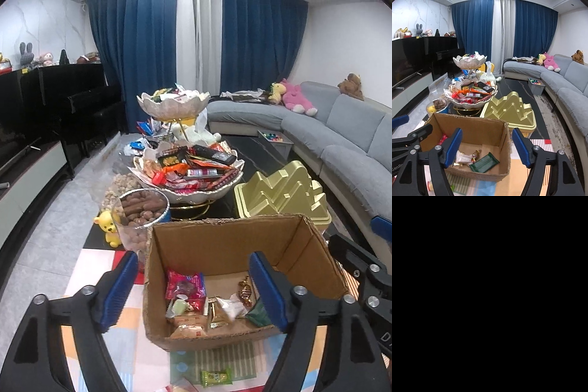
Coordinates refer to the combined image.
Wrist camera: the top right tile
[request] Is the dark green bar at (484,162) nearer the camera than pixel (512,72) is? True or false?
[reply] true
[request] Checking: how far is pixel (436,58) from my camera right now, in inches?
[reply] about 51.5 in
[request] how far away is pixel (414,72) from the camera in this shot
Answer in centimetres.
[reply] about 123.7 cm
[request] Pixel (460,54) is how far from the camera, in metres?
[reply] about 2.149 m
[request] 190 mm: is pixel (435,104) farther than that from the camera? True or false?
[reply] true
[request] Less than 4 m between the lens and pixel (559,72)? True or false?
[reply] true
